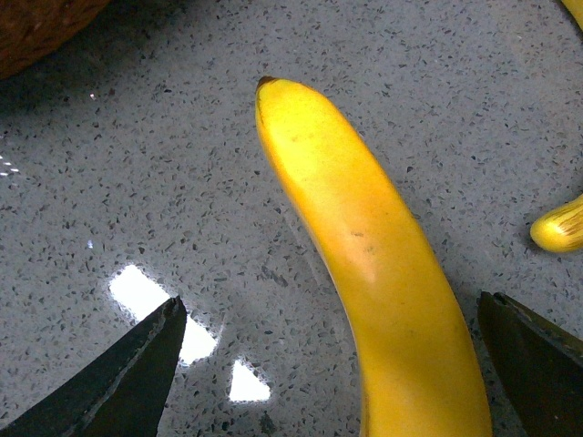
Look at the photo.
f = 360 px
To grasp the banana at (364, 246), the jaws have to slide right.
